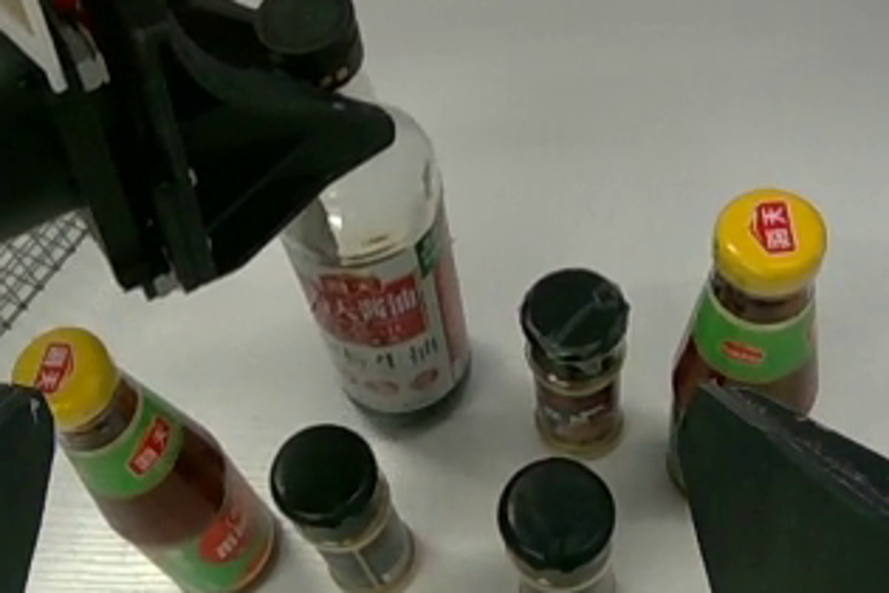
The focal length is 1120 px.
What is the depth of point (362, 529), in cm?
42.0
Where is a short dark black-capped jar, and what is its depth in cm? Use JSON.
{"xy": [328, 484], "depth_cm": 41.0}
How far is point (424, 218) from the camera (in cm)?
39.6
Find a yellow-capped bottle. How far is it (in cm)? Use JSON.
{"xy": [749, 334], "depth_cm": 35.9}
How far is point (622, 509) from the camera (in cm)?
48.9
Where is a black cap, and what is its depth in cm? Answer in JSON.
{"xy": [554, 512], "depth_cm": 38.9}
